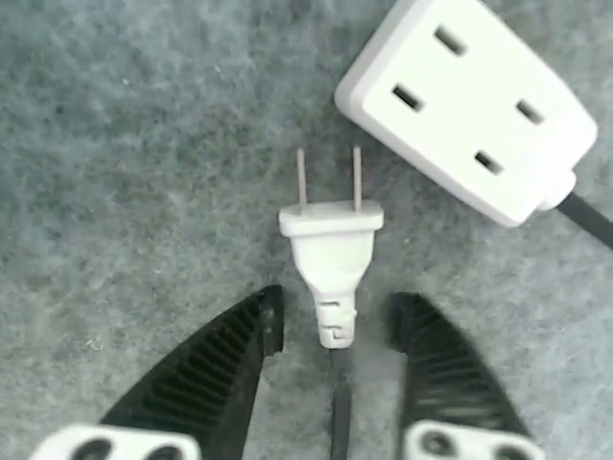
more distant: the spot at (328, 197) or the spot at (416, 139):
spot at (328, 197)
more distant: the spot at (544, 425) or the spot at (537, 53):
spot at (544, 425)
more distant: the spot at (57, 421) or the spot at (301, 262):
spot at (57, 421)
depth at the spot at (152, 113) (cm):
9.6
